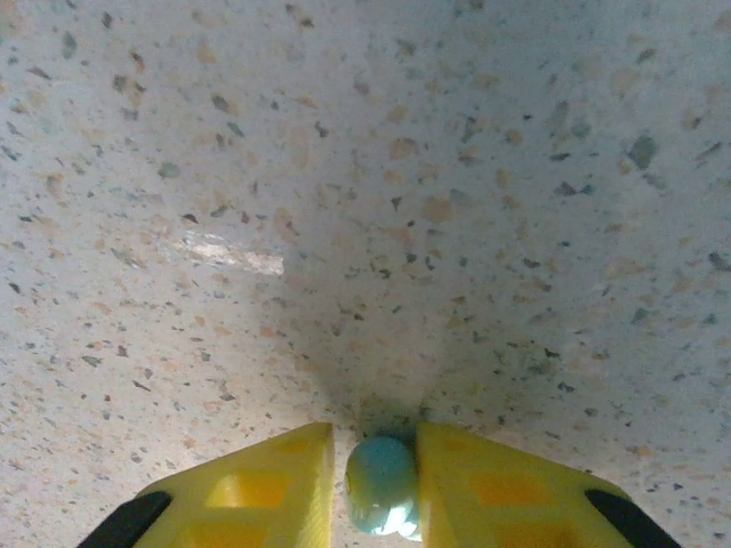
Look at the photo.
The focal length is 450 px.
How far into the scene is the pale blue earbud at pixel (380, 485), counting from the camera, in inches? 3.3 in.
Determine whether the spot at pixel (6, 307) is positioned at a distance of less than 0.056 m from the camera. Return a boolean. false
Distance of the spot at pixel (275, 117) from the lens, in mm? Estimated at 63 mm.
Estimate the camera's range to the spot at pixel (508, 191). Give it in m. It's about 0.062 m away.
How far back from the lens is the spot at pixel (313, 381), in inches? About 3.5 in from the camera.
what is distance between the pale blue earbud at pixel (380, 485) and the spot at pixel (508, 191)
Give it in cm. ~5.8 cm
